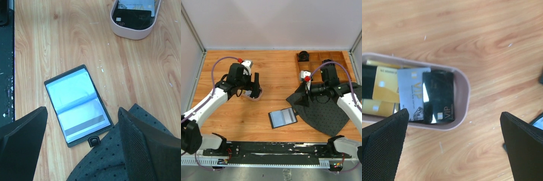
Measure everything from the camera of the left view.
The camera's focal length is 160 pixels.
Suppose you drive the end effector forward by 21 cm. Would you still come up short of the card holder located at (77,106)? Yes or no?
No.
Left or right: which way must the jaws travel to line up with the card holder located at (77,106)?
Left.
